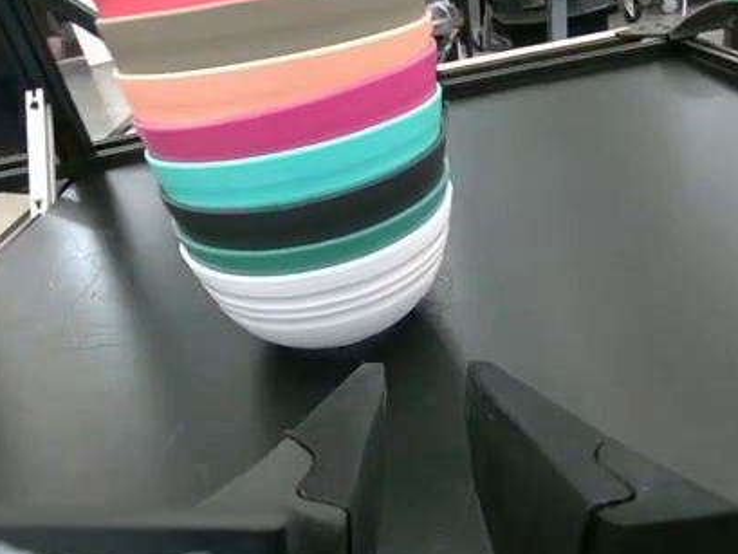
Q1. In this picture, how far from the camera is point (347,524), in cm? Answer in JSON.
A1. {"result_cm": 5.8}

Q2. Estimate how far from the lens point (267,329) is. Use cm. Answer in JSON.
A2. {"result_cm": 28.1}

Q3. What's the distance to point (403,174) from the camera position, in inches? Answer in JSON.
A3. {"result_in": 10.4}

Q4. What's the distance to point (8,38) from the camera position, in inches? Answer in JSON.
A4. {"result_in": 25.1}

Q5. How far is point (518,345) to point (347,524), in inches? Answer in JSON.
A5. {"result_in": 10.5}

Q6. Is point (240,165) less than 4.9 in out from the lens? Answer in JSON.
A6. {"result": false}

